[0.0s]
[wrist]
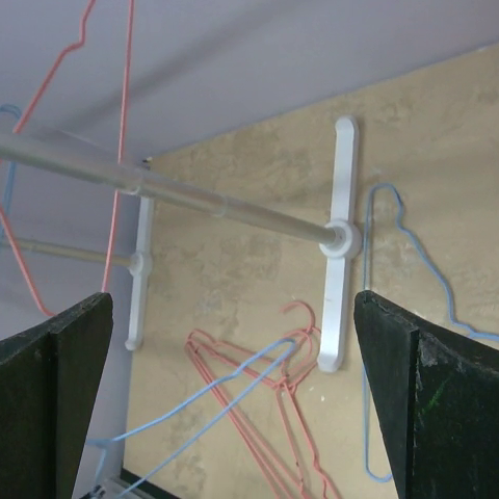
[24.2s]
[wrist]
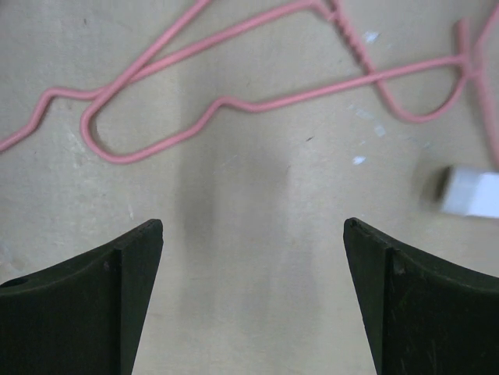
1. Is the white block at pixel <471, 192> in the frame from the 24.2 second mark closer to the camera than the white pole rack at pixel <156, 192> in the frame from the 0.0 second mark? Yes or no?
yes
